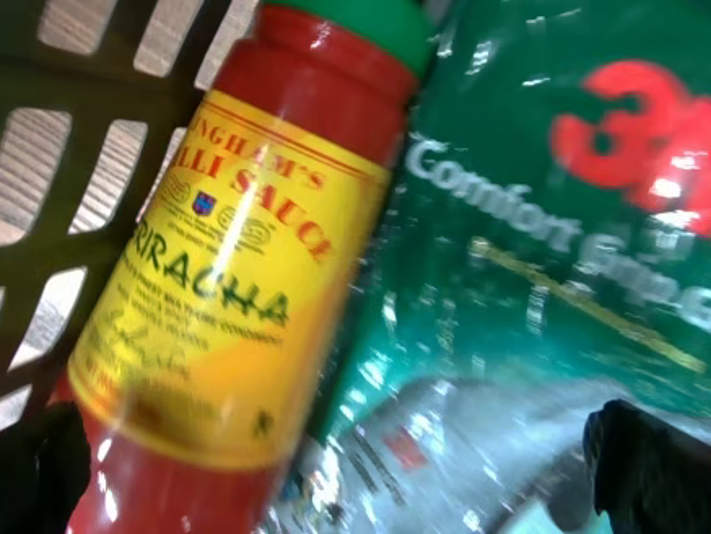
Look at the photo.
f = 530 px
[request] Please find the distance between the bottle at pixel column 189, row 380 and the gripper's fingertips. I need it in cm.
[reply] 3.3 cm
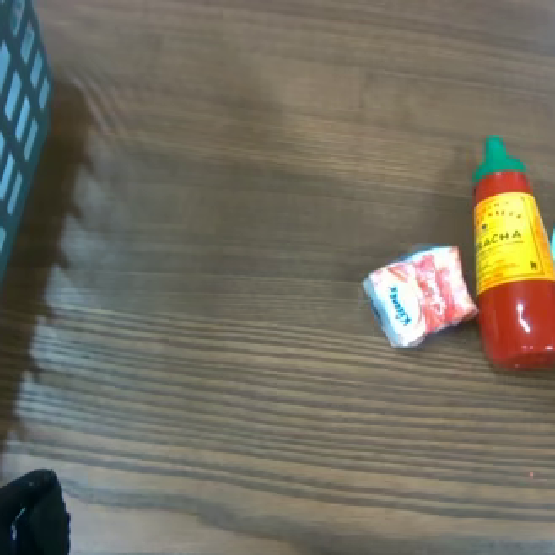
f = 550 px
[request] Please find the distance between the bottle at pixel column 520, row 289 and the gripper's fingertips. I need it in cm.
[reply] 30.1 cm
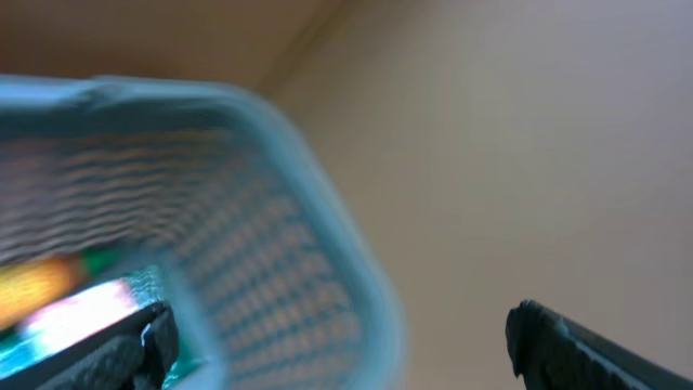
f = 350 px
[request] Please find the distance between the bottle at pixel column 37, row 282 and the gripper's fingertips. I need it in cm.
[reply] 36.3 cm
